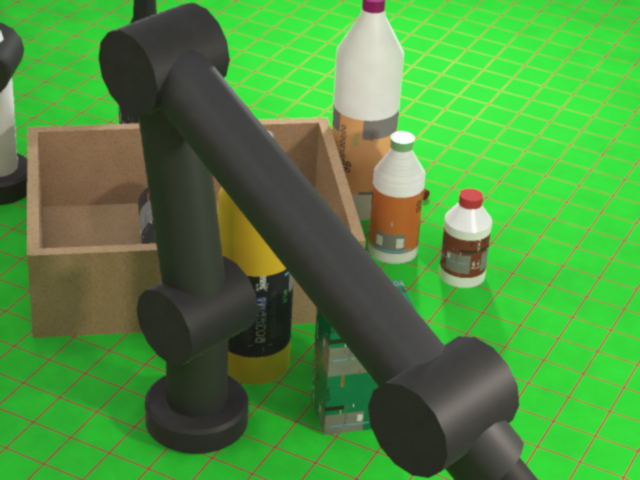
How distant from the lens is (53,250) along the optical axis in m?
1.875

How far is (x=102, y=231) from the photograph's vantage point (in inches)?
83.56

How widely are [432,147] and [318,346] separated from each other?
63.9cm

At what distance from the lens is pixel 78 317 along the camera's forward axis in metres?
1.923

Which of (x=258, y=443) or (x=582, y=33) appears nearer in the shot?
(x=258, y=443)

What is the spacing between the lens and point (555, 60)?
2604 millimetres

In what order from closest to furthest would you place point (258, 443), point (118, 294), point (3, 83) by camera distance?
point (258, 443) → point (118, 294) → point (3, 83)

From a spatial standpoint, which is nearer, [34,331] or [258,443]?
[258,443]

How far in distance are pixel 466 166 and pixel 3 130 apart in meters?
0.659

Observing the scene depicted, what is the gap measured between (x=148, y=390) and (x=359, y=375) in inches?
9.48

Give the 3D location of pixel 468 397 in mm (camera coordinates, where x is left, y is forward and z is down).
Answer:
(-124, 1334, 131)

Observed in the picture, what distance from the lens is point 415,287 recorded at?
6.743 feet

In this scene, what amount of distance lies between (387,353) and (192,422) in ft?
1.471

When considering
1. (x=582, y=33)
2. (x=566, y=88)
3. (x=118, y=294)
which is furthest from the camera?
(x=582, y=33)

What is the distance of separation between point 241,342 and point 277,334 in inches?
1.67

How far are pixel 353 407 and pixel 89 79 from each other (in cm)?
89.9

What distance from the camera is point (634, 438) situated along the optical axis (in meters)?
1.828

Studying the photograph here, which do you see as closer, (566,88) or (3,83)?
(3,83)

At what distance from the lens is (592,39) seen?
2.675 m

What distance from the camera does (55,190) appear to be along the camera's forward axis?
7.064 ft

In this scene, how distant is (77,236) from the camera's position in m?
2.110

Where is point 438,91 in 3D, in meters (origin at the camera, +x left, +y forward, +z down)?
(-0.185, 2.497, -0.231)

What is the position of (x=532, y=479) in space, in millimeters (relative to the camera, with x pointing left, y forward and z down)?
(-184, 1388, 207)
